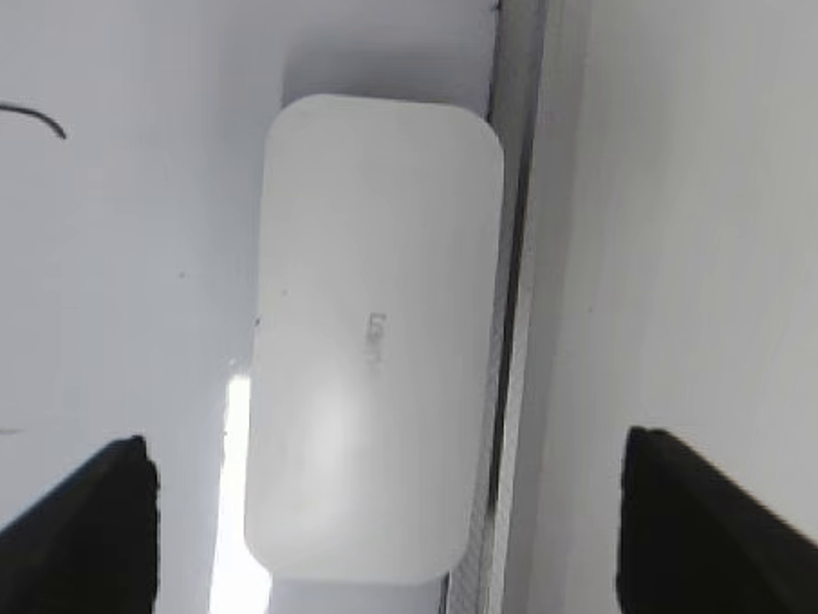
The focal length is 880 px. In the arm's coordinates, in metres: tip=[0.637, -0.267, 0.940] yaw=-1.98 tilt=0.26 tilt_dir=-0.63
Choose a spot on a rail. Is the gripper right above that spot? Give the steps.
Rail: at (519, 179)
Going straight down, the gripper lands at: (351, 319)
Gap right in the image ≈ 0.046 m
Gap up in the image ≈ 0.039 m
Image right, in the arm's axes = (cos(yaw), sin(yaw)) = (cos(-1.98), sin(-1.98)) = (-0.398, -0.917)
Image up, in the arm's axes = (-sin(yaw), cos(yaw)) = (0.917, -0.398)
Move = gap right × image right + gap up × image up = 0.046 × (-0.398, -0.917) + 0.039 × (0.917, -0.398) = (0.017, -0.058) m
New position = tip + move = (0.637, -0.267) + (0.017, -0.058) = (0.654, -0.325) m
Distance to move = √(0.017² + (-0.058)²) = 0.060 m
Lined up (within 0.02 m)? 0.060 ≥ 0.02, so no
